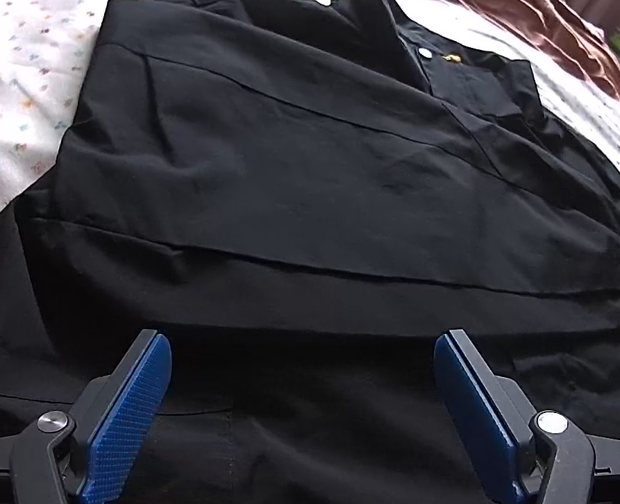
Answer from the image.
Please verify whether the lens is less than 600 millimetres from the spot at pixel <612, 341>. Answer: yes
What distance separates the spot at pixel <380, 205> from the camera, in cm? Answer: approx. 23.2 centimetres
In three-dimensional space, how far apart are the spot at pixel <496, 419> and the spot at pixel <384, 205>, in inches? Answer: approx. 6.5 inches
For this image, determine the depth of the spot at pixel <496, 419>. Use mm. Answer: approx. 78 millimetres
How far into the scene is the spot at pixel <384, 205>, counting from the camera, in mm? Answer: approx. 232 millimetres
